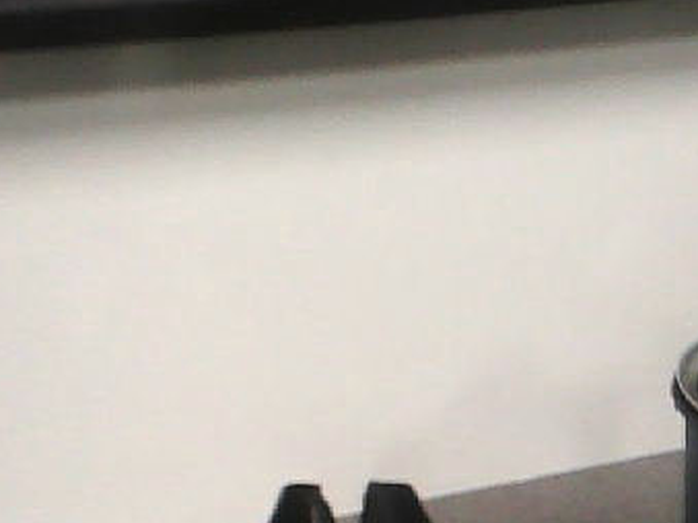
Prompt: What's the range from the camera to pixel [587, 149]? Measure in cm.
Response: I'd say 62.1 centimetres.

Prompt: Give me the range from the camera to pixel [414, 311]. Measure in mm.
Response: I'd estimate 610 millimetres.

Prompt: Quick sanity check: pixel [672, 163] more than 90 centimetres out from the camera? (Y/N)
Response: N

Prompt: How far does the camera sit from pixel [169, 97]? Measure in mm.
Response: About 540 millimetres from the camera.

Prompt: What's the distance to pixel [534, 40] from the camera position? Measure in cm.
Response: Pixel [534, 40] sits about 59.7 centimetres away.

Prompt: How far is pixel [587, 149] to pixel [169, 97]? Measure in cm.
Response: About 25.5 centimetres apart.

